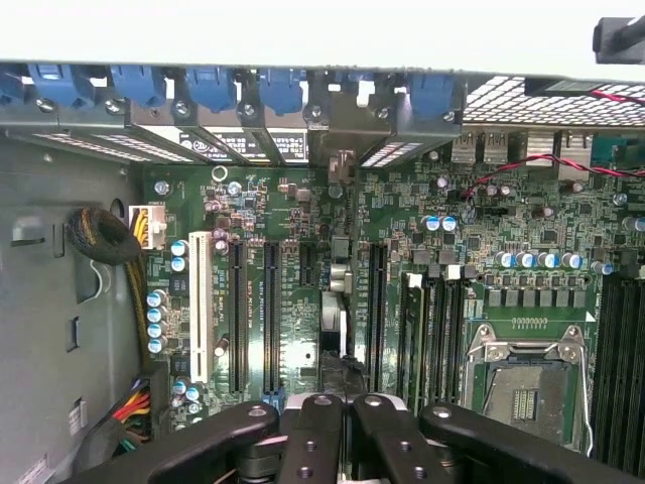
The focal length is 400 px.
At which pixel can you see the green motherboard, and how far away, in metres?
(292, 212), 0.231 metres

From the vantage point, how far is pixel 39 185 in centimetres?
15.1

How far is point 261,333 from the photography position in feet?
0.775

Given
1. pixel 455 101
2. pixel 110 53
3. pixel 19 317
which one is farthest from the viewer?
pixel 19 317

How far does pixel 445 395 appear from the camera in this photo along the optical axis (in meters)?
0.243

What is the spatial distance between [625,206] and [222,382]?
0.265m

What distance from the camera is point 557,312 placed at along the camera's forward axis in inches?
9.48

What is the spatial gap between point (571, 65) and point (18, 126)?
0.493 feet

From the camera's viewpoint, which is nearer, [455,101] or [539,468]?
[539,468]

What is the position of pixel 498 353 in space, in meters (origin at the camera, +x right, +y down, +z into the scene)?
(0.106, 0.064, 0.237)

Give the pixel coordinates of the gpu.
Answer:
[339, 286]

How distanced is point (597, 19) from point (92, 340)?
22.0 centimetres

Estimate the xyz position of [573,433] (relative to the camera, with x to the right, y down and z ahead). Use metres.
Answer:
(0.158, 0.117, 0.246)

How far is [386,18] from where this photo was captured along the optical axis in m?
0.079

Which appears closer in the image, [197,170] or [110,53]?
[110,53]

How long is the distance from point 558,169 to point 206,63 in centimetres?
19.2

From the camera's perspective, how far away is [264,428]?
9.6 centimetres

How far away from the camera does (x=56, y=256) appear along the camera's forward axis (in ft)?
0.536

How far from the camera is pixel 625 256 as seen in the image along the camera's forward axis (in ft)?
0.775
